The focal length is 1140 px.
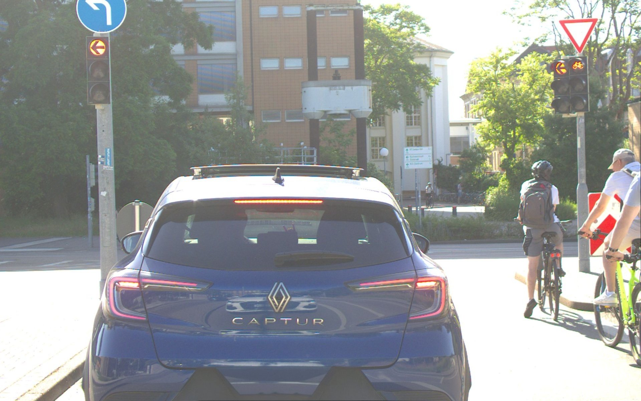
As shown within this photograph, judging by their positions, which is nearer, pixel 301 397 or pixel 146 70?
pixel 301 397

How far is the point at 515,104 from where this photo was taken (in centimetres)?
7530

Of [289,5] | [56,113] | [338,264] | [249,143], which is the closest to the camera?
[338,264]

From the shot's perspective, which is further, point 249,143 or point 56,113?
point 56,113

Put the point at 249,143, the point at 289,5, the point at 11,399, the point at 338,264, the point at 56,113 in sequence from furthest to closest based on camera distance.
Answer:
the point at 289,5, the point at 56,113, the point at 249,143, the point at 11,399, the point at 338,264

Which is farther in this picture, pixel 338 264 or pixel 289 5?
pixel 289 5

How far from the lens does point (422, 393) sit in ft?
16.0

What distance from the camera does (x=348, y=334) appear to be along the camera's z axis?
193 inches

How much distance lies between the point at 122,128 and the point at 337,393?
159 ft

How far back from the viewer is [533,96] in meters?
75.8

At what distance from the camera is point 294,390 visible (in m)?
4.88

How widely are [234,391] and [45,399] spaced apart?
3.11m

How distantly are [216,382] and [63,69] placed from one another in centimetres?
4777

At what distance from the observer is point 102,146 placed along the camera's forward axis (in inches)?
2074

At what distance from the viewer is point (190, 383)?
4847mm

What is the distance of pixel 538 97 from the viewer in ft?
249

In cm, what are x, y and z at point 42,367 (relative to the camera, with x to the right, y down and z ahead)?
(-212, 130, 877)

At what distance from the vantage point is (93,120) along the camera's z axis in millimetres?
51861

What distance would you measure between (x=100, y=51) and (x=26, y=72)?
3.51m

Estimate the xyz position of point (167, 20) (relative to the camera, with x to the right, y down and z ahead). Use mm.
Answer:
(-7373, -8517, 55707)

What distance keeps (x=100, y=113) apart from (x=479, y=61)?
110 feet

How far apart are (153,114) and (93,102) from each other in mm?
2769

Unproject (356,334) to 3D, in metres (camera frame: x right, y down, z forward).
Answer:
(0.16, 0.58, 4.88)
